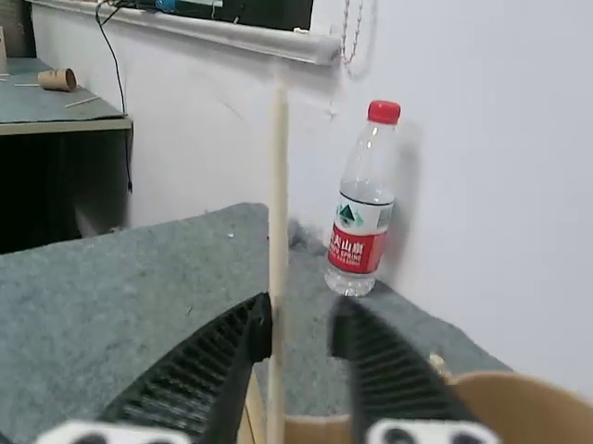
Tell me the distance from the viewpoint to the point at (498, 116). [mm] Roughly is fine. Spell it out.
four hundred twenty-six millimetres
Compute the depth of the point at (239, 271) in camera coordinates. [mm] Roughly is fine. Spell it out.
five hundred sixty-five millimetres
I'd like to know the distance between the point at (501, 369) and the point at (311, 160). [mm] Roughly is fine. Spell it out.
three hundred eighty-five millimetres
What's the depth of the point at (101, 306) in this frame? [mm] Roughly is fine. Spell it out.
four hundred seventy millimetres
